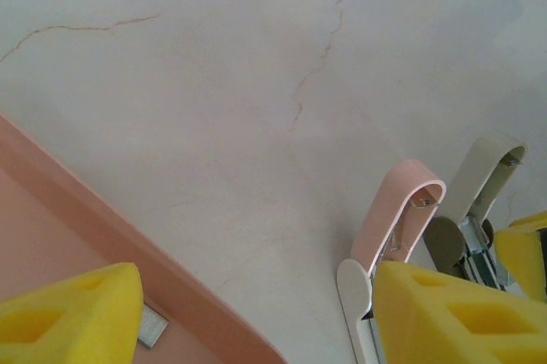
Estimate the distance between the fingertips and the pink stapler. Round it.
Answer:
~9 centimeters.
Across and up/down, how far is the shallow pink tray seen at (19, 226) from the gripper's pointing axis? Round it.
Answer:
Left 10 centimeters; down 3 centimeters.
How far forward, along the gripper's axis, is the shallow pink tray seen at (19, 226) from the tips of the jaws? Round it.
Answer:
~6 centimeters.
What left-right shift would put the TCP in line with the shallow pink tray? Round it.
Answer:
Left 10 centimeters.
